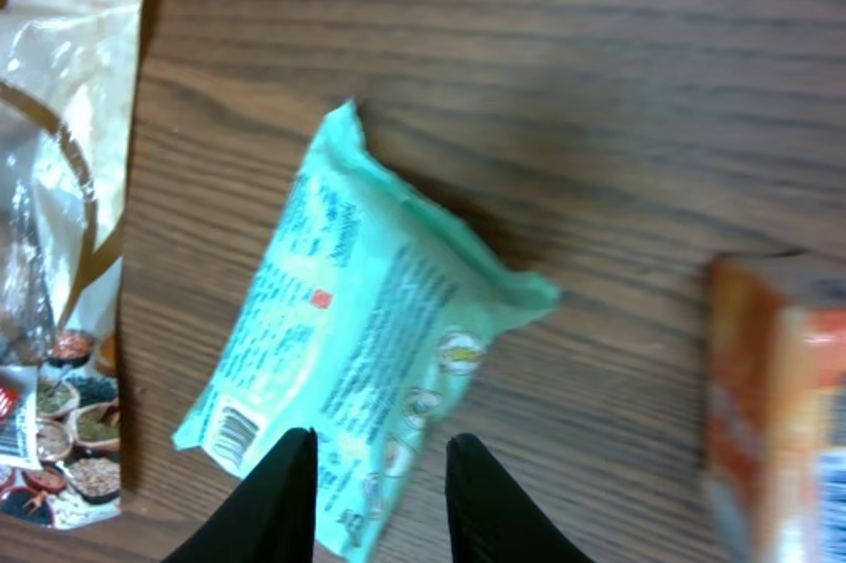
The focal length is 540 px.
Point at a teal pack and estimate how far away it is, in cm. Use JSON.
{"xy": [385, 296], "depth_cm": 13.8}
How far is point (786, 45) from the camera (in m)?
0.131
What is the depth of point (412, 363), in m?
0.137
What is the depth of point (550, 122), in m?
0.148
